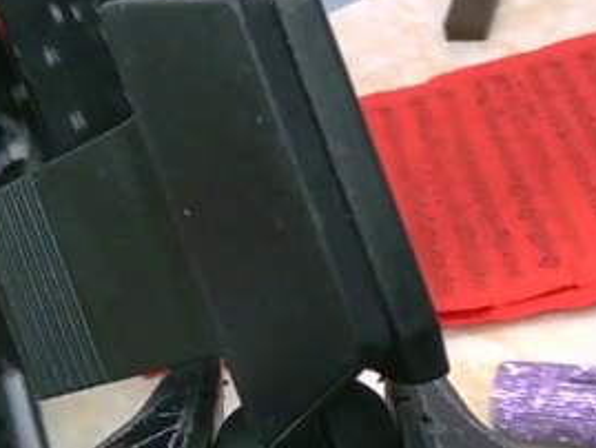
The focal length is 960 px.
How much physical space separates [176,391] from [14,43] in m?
0.122

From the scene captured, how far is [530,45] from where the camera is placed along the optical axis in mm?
661

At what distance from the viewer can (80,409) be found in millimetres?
549

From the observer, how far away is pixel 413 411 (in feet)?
0.368

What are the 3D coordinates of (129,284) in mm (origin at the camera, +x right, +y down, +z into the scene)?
(-20, 7, 114)

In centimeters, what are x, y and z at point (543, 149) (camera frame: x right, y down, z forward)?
(15.2, -4.6, 58.5)

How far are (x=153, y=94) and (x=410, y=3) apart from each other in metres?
0.652

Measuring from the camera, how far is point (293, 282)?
0.324 ft

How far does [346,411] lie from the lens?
111mm

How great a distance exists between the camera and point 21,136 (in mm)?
233

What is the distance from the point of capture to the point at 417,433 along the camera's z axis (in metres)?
0.105

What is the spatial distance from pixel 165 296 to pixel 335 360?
2.3 centimetres

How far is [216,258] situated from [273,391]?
16 millimetres

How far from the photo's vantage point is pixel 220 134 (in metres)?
0.101

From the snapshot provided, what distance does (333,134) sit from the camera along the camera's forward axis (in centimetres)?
9.9

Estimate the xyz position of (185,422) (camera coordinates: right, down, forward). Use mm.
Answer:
(-12, 22, 107)

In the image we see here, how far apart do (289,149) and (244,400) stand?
0.028 m
